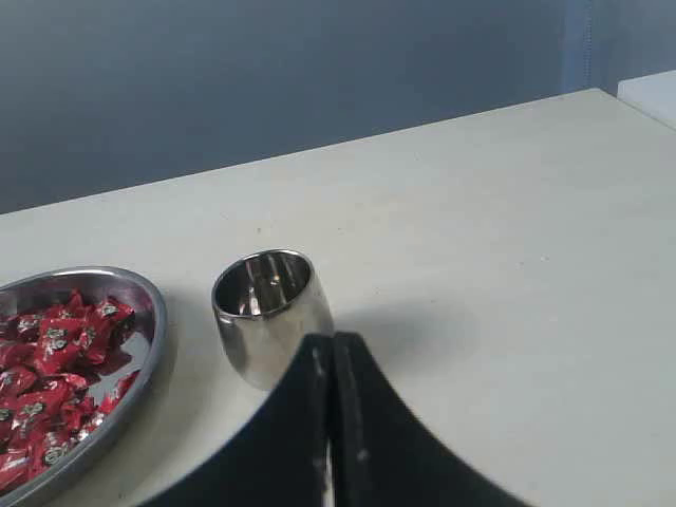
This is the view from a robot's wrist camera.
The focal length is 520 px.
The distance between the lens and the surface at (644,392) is 30.1 centimeters.
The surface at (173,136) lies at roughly 89.2 centimeters from the camera.
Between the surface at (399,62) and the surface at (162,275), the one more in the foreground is the surface at (162,275).
